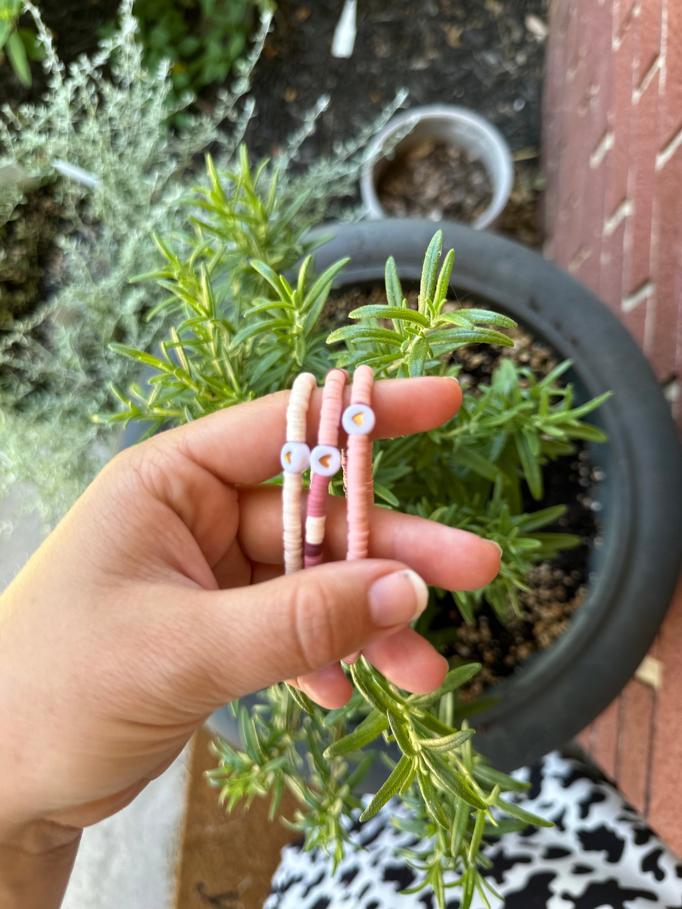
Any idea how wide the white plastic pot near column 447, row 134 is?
approx. 117 millimeters
